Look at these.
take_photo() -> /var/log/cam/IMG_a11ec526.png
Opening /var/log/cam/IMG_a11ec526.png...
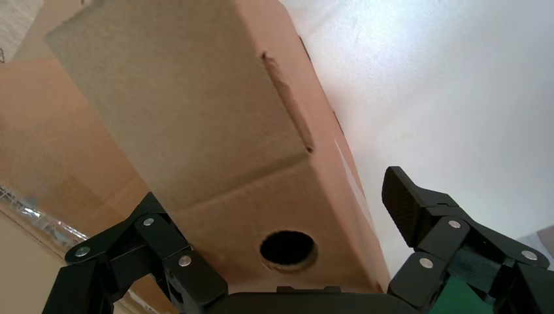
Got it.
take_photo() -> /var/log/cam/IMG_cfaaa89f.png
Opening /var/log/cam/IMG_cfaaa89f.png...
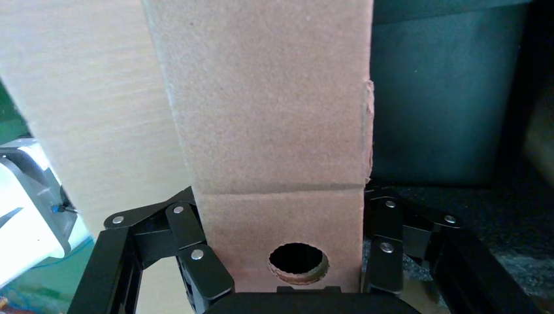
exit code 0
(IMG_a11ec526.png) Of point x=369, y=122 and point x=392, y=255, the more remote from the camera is point x=392, y=255.
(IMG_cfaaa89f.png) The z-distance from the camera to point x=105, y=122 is 198 mm.
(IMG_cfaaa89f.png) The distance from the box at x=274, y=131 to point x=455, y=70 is 246 mm.
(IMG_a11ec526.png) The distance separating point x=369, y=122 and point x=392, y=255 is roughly 198 mm.
